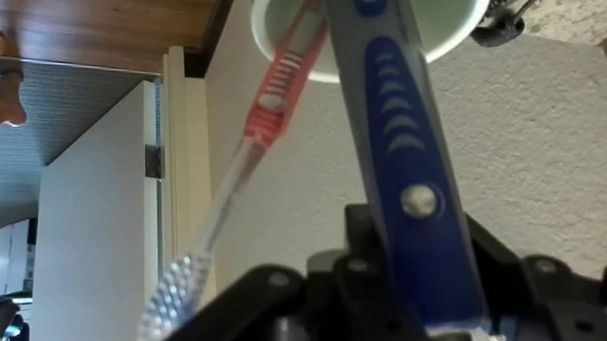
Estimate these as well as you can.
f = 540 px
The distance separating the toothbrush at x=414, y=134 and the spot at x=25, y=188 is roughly 288.1 cm.
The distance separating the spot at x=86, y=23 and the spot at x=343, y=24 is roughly 162.6 cm.
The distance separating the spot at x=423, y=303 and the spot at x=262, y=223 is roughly 108.1 cm.
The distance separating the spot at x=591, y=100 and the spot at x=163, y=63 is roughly 161.3 cm.
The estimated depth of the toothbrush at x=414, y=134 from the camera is 14.2 cm.
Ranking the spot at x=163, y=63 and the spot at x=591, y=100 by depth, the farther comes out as the spot at x=163, y=63.
